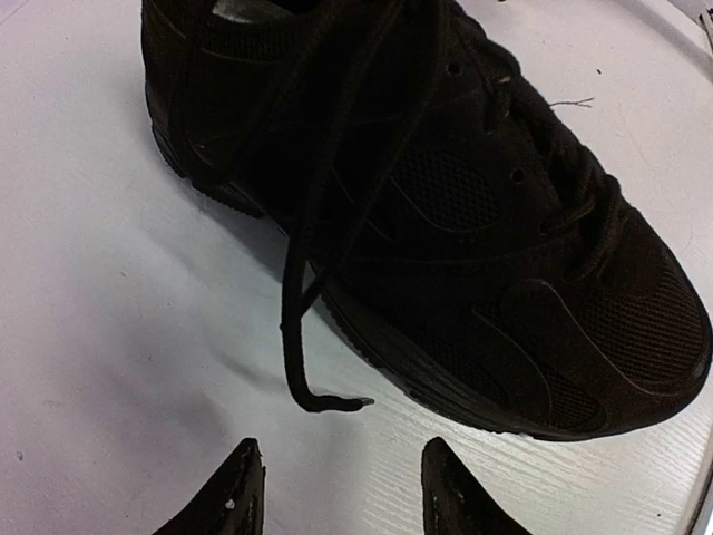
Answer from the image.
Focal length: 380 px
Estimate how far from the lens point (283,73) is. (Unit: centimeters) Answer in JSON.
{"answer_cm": 8.6}
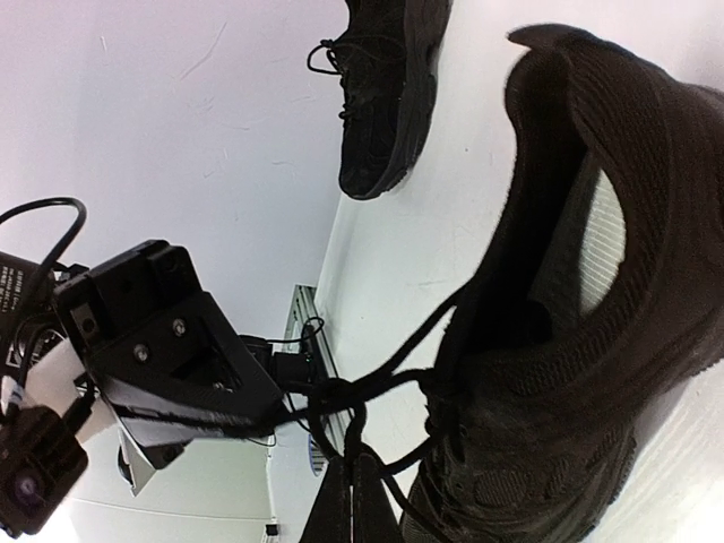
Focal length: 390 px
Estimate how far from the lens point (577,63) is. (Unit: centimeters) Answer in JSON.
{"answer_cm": 6.5}
